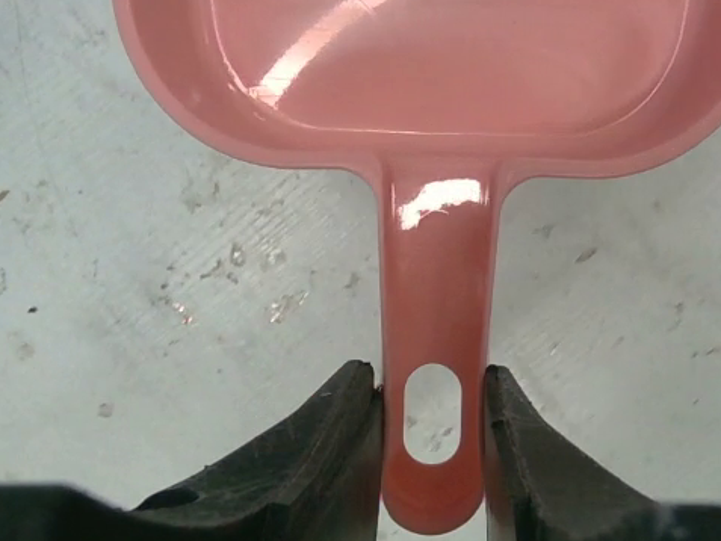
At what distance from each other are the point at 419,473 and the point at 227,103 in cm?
9.1

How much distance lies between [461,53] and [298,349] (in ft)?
0.677

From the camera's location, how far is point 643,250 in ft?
1.001

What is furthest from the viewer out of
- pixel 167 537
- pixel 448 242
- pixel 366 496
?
pixel 448 242

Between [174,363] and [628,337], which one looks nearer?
[628,337]

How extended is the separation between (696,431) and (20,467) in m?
0.337

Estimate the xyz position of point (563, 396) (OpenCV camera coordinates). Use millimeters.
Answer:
(101, 63, 314)

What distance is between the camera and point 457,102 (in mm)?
146

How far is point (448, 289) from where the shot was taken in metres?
0.136

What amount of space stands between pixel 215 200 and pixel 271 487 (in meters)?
0.255

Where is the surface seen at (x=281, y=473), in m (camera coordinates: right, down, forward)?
(-0.010, 0.026, 0.085)

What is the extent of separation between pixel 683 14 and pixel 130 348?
0.280m

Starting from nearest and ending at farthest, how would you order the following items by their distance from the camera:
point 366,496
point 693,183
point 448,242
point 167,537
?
1. point 167,537
2. point 366,496
3. point 448,242
4. point 693,183

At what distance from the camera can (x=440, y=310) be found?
0.137m

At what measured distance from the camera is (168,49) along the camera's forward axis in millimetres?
142

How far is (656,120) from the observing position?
139 mm

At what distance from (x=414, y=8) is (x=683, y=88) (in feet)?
0.200

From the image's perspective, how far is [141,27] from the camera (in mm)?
138

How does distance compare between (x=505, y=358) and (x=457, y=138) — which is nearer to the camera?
(x=457, y=138)

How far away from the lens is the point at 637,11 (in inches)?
5.34

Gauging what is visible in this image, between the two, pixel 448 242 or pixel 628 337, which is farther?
pixel 628 337

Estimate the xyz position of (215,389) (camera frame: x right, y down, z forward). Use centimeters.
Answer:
(-6.9, 5.8, 32.8)

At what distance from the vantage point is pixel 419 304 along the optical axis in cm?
13.8
